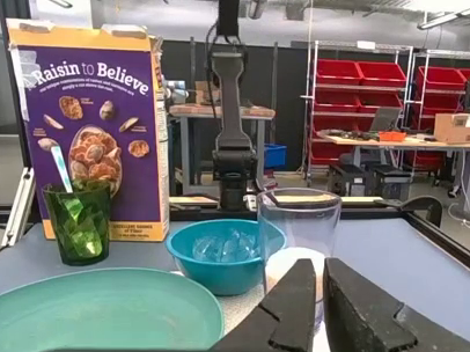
After a 0.2 meters push forward along its pointing axis, is the end effector still shy of the small teal bowl at [227, 279]? Return a boolean.
true

How far away along the pointing direction is the green cup at [78, 210] from the gripper fingertips? Reply in plain English.
Something like 0.332 meters.

How far left/right must the TCP travel to sit in line with the small teal bowl at [227, 279]? Reply in plain English.
For the small teal bowl at [227, 279]: 0.070 meters left.

sideways move needed to align with the green cup at [78, 210]? Reply in plain English.
Maybe 0.261 meters left.

What's the vertical misalignment between the gripper heading and the small teal bowl at [227, 279], seen in the wrist cam? Reply in plain English.
0.166 meters down in the tool frame.

